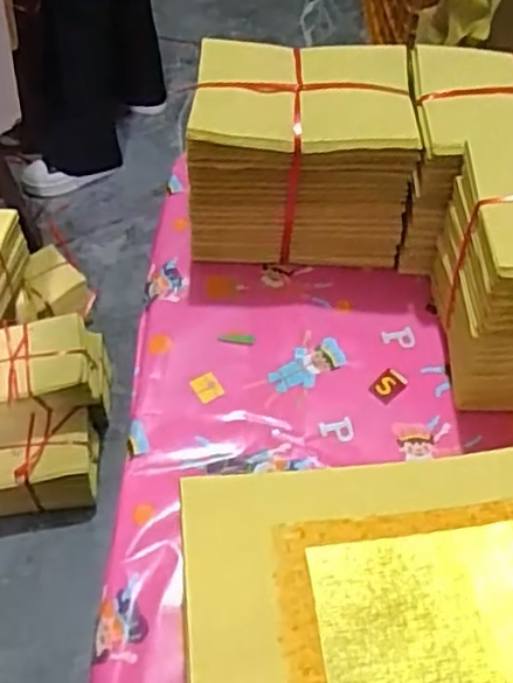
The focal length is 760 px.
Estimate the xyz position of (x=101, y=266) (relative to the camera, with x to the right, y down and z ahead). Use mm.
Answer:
(-323, -160, 1602)

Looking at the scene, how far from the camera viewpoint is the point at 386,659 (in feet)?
1.179

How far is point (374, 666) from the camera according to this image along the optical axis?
0.357 m

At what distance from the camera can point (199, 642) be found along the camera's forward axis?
0.355 m

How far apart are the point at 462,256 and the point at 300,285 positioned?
143mm

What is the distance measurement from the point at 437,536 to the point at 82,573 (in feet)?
3.074

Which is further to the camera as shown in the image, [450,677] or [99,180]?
[99,180]

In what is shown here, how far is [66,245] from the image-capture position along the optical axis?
163.8cm

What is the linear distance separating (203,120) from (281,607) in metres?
0.304

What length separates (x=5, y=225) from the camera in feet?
3.794

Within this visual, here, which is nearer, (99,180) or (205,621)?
(205,621)

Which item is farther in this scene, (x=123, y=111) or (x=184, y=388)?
(x=123, y=111)

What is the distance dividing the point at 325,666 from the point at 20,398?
918 mm

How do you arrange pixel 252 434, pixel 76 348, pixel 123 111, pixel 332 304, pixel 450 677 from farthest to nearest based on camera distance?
pixel 123 111, pixel 76 348, pixel 332 304, pixel 252 434, pixel 450 677

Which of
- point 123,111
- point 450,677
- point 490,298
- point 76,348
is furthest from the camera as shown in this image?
point 123,111

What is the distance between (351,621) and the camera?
0.366 metres

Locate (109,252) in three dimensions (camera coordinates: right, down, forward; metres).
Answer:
(-0.310, -0.191, 1.616)

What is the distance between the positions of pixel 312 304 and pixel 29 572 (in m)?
0.838

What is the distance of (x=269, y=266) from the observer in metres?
0.598

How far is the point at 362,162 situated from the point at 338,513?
0.242m

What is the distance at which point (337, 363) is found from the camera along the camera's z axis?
1.799 feet

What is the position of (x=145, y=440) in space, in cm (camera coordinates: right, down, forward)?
(-7.1, 6.2, 51.1)

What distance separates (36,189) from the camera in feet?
5.547
